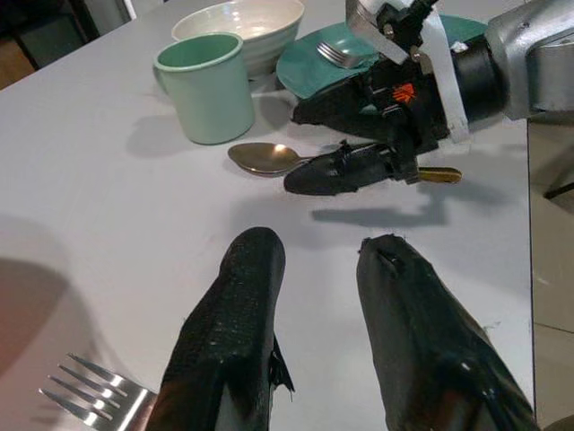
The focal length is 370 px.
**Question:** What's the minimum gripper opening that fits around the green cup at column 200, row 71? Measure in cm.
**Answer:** 7.3 cm

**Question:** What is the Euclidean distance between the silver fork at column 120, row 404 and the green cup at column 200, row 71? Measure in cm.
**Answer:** 24.7 cm

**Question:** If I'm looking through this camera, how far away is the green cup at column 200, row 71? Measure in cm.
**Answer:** 30.2 cm

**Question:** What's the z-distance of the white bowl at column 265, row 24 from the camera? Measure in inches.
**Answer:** 18.7 in

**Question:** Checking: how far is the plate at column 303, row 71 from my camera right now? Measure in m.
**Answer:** 0.401 m

